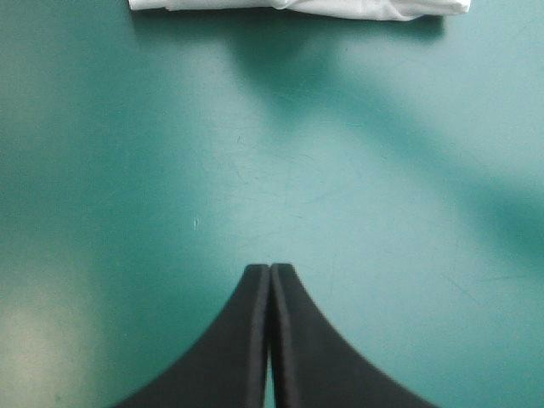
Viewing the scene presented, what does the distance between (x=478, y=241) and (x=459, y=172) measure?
0.175 feet

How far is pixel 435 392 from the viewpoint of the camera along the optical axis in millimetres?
284

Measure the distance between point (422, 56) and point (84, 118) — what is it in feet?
0.87

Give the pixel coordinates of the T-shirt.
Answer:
(297, 4)

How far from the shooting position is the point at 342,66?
0.33 meters

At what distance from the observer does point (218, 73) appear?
1.058 feet

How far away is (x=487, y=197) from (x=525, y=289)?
0.230ft

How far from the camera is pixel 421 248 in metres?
0.30

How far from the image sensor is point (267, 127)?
316 mm

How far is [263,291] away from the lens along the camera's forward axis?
0.321 ft

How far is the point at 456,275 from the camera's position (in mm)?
303

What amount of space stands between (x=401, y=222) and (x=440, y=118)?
90 millimetres

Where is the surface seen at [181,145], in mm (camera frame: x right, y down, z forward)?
(-64, -27, 307)

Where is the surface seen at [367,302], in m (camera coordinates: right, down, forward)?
(0.069, 0.083, 0.293)

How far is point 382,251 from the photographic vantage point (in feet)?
0.99
